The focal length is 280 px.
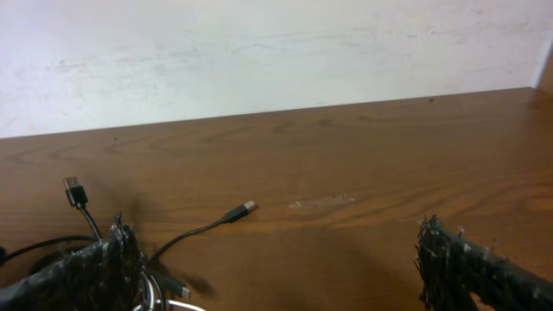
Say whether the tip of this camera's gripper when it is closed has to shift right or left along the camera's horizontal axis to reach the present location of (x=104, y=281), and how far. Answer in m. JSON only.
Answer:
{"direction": "left", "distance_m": 0.047}

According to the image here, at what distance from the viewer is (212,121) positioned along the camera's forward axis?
605mm

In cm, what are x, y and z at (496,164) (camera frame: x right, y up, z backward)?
(29.8, -1.4, -37.2)

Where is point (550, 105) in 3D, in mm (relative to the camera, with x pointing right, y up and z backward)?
(485, 85, -488)

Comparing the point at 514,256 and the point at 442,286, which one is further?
the point at 514,256

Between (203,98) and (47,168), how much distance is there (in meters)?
0.319

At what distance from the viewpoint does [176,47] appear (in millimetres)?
539

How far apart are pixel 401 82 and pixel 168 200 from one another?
19.87 inches

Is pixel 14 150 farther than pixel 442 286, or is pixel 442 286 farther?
pixel 14 150

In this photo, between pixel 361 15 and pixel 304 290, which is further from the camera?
pixel 361 15

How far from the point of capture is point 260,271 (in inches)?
10.93

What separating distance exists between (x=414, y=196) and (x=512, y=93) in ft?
1.335

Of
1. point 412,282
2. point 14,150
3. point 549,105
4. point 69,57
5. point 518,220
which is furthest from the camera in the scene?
point 14,150

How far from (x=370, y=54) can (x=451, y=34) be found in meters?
0.157

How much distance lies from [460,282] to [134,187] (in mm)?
447

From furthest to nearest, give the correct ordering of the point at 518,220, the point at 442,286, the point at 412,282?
1. the point at 518,220
2. the point at 412,282
3. the point at 442,286

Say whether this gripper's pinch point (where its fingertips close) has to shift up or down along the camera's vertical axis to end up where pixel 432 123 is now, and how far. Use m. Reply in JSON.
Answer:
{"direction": "up", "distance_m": 0.088}

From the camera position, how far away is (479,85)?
59.2 centimetres

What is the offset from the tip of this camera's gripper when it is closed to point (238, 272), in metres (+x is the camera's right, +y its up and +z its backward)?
(-0.036, -0.084, -0.185)

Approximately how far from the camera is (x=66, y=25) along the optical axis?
51.6 cm

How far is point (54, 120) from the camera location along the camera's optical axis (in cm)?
61.2

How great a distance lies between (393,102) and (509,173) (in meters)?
0.270

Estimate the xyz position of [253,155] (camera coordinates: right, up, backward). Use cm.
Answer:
(-3.4, -0.1, -46.9)

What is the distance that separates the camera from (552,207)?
0.985 ft

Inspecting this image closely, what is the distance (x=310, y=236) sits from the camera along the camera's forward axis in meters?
0.308

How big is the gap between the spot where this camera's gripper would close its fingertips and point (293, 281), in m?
0.191

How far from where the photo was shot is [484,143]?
41.5 cm
